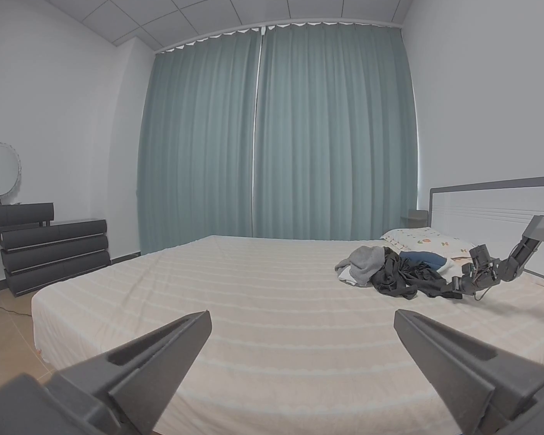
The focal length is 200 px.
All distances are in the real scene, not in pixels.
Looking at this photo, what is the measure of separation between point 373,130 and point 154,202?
2.65 meters

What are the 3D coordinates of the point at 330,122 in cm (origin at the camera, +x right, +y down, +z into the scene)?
(56.6, -95.0, 182.2)

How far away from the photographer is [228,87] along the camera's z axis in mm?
2034

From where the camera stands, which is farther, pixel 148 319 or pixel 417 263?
pixel 417 263

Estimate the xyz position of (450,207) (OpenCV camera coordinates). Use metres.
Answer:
(1.282, -0.074, 1.099)

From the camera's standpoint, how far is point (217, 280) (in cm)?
77.5

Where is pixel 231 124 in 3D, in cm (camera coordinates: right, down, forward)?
(-45.1, -99.9, 205.0)

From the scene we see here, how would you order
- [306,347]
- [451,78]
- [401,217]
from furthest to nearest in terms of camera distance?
[401,217] > [451,78] > [306,347]

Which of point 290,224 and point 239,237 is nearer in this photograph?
point 239,237

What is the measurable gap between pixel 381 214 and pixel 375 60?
1714 millimetres

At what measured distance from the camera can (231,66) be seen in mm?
2013

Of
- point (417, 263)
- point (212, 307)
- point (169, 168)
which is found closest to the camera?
point (212, 307)

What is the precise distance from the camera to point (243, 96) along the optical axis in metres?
2.00

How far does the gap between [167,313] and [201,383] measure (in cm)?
27.9

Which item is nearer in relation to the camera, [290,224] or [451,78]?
[451,78]

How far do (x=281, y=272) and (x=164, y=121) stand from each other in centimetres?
245.2

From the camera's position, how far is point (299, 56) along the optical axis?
1833 mm

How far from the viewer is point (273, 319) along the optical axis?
0.51 m

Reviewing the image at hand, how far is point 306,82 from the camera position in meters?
1.84

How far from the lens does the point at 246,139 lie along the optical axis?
202.2 cm

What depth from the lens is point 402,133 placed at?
5.503 feet

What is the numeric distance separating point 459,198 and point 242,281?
1460 millimetres

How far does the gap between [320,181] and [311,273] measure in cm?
123.5
